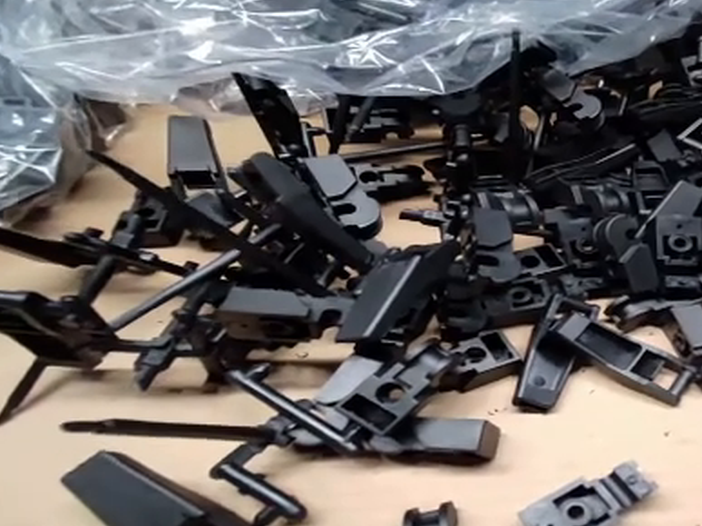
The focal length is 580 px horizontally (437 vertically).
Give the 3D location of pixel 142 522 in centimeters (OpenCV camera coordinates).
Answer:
(-5.2, 9.5, 19.2)

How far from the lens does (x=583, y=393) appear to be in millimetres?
192

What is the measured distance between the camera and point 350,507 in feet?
0.628

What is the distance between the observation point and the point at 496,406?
200 mm

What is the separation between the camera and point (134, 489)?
7.85 inches

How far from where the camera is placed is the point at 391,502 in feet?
0.619

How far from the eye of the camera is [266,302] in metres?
0.208

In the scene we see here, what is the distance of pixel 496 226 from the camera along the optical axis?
19.4cm

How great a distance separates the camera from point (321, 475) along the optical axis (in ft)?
0.668

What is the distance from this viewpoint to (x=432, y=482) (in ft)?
0.620
